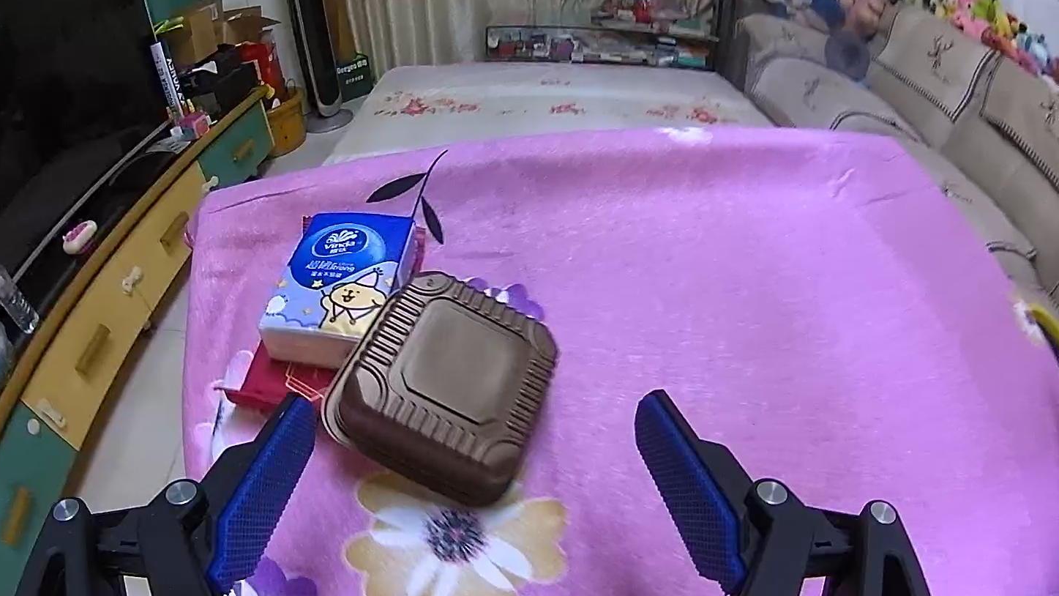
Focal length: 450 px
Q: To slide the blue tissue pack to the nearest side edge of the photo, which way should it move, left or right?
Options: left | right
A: left
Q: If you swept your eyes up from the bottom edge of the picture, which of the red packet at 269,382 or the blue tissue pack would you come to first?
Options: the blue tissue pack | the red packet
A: the red packet
